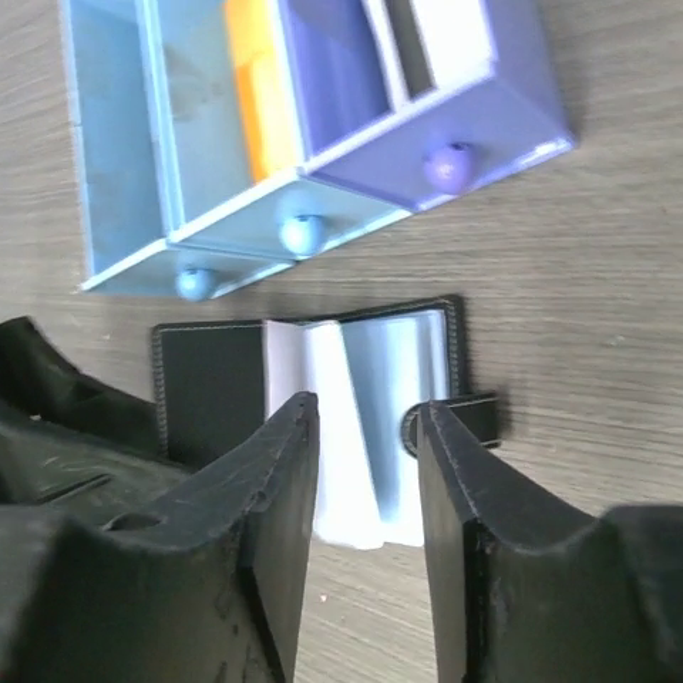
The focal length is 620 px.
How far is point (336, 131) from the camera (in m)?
0.231
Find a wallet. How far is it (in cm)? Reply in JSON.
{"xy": [377, 359], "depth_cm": 27.0}
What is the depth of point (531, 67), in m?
0.205
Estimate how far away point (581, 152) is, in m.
0.231
